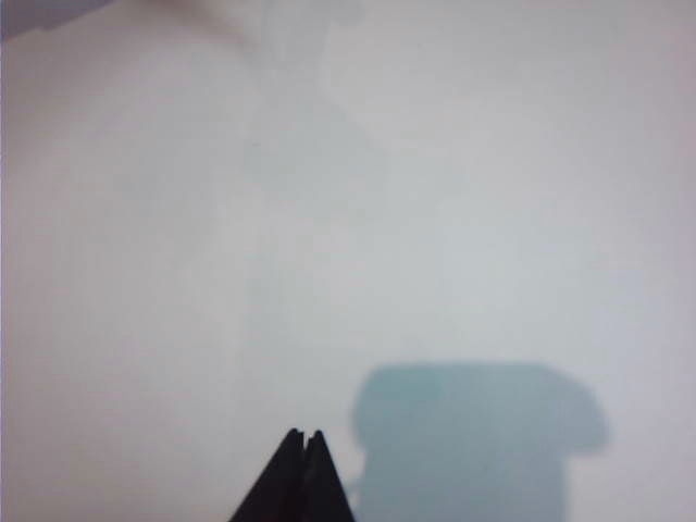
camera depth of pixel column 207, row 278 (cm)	22.9
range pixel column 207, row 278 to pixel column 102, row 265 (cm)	6.0
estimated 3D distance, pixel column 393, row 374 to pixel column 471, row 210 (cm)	8.0
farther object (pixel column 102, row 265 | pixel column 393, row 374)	pixel column 102, row 265
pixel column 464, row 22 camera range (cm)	27.6
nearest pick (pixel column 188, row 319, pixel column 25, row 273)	pixel column 188, row 319
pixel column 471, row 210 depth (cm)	21.5
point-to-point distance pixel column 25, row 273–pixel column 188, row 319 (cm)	10.4
